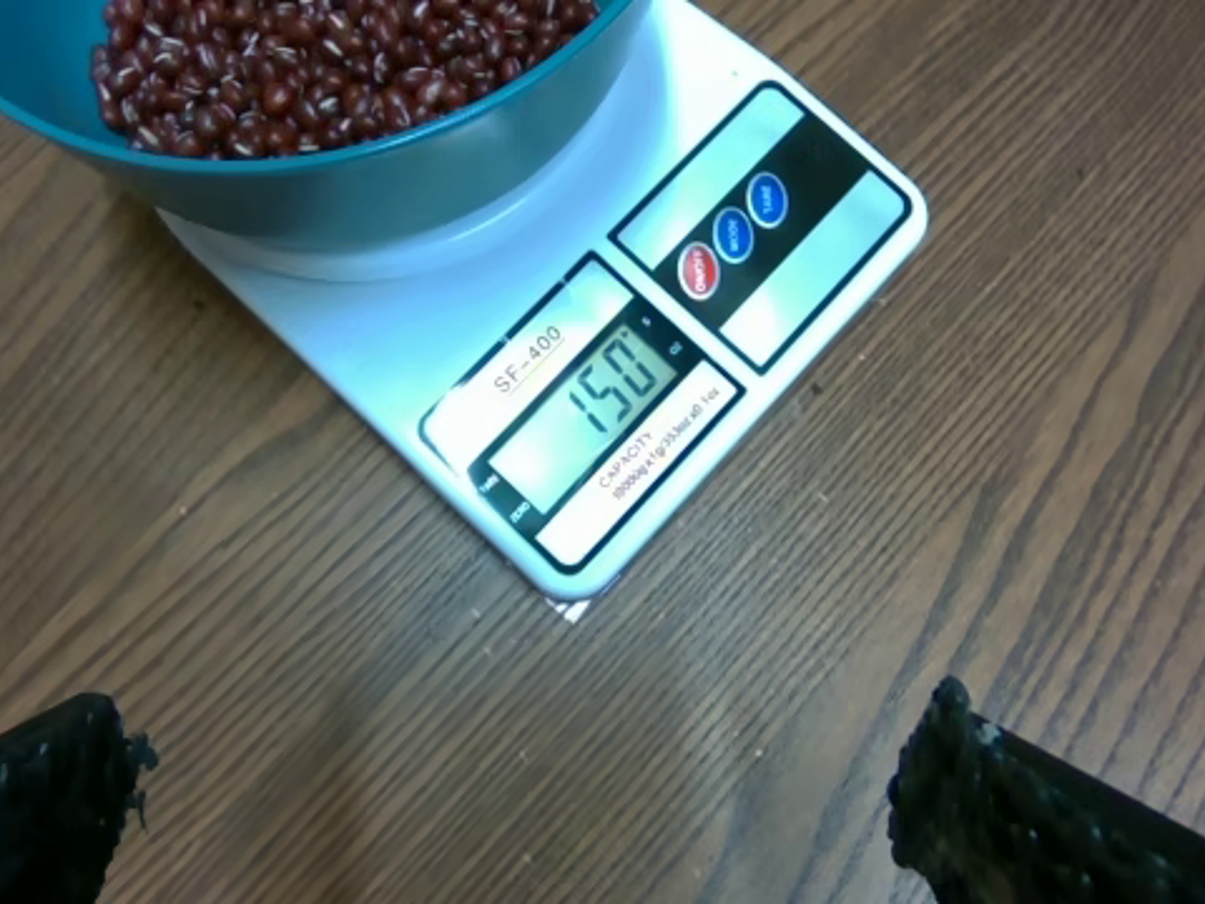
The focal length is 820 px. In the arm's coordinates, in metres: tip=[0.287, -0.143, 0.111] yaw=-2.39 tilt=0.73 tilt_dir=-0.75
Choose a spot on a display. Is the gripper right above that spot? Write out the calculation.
Display: pixel (618, 377)
Where the gripper would land: (555, 709)
Gap right in the picture ≈ 0.016 m
Gap up in the picture ≈ 0.083 m
Picture right, in the arm's axes = (cos(yaw), sin(yaw)) = (cos(-2.39), sin(-2.39)) = (-0.731, -0.683)
Picture up, in the arm's axes = (-sin(yaw), cos(yaw)) = (0.683, -0.731)
Move = gap right · picture right + gap up · picture up = 0.016 · (-0.731, -0.683) + 0.083 · (0.683, -0.731) = (0.045, -0.072) m
Goal = tip + move = (0.287, -0.143) + (0.045, -0.072) = (0.332, -0.215) m
Length of the move = √(0.045² + (-0.072)²) = 0.085 m
Lined up (within 0.02 m)? 0.085 ≥ 0.02, so no
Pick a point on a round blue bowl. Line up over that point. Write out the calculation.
Round blue bowl: pixel (357, 197)
Where the gripper would land: (555, 709)
Gap right in the picture ≈ -0.036 m
Gap up in the picture ≈ 0.096 m
Picture right, in the arm's axes = (cos(yaw), sin(yaw)) = (cos(-2.39), sin(-2.39)) = (-0.731, -0.683)
Picture up, in the arm's axes = (-sin(yaw), cos(yaw)) = (0.683, -0.731)
Move = gap right · picture right + gap up · picture up = -0.036 · (-0.731, -0.683) + 0.096 · (0.683, -0.731) = (0.092, -0.046) m
Goal = tip + move = (0.287, -0.143) + (0.092, -0.046) = (0.379, -0.189) m
Length of the move = √(0.092² + (-0.046)²) = 0.103 m
Lined up before the move (within 0.02 m)? 0.103 ≥ 0.02, so no
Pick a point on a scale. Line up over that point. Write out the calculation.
Scale: pixel (563, 342)
Where the gripper would land: (555, 709)
Gap right in the picture ≈ 0.003 m
Gap up in the picture ≈ 0.092 m
Picture right, in the arm's axes = (cos(yaw), sin(yaw)) = (cos(-2.39), sin(-2.39)) = (-0.731, -0.683)
Picture up, in the arm's axes = (-sin(yaw), cos(yaw)) = (0.683, -0.731)
Move = gap right · picture right + gap up · picture up = 0.003 · (-0.731, -0.683) + 0.092 · (0.683, -0.731) = (0.061, -0.069) m
Goal = tip + move = (0.287, -0.143) + (0.061, -0.069) = (0.348, -0.212) m
Length of the move = √(0.061² + (-0.069)²) = 0.092 m
Lined up before the move (within 0.02 m)? 0.092 ≥ 0.02, so no
